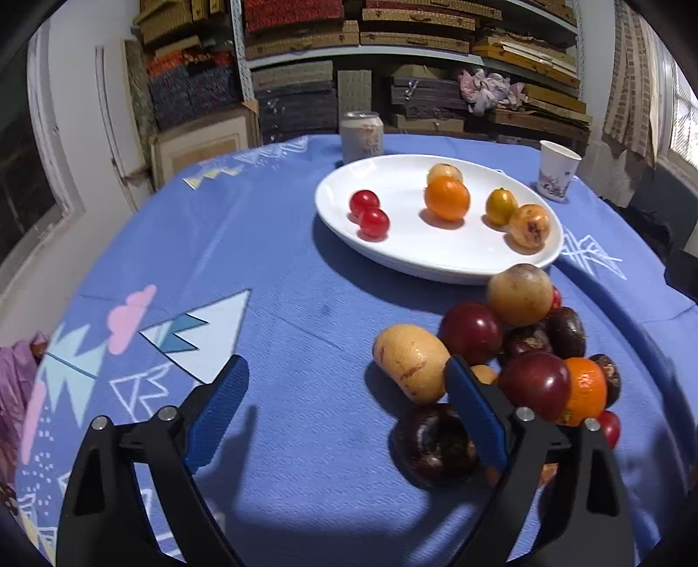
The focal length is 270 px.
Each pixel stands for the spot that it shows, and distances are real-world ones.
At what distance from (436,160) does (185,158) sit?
1.298 m

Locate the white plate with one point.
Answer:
(436, 257)

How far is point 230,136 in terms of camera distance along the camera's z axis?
105.1 cm

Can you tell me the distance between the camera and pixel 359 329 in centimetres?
17.6

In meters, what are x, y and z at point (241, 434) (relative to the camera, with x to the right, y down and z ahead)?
(-0.059, 0.084, 0.128)

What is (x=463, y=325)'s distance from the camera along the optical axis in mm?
133

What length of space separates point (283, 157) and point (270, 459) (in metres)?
0.481

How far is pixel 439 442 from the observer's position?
0.334 feet

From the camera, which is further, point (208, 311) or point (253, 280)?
point (253, 280)

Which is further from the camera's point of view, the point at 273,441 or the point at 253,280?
the point at 253,280

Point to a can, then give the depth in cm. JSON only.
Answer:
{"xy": [361, 135], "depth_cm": 33.5}

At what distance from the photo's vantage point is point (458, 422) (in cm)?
10.6

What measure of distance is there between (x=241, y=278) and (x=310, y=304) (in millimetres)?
73

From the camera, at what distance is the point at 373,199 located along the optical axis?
0.241m

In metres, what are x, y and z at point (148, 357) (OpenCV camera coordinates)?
(-0.154, 0.055, 0.165)

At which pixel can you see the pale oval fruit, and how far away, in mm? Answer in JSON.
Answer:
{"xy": [410, 368], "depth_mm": 115}

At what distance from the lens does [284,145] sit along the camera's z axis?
0.490m

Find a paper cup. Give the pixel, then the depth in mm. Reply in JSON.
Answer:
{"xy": [557, 175], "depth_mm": 283}

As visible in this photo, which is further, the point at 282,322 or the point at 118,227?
the point at 118,227

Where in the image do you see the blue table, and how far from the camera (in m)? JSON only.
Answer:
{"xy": [261, 271], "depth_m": 0.226}

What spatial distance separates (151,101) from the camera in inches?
37.10

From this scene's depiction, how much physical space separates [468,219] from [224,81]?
1.420 meters
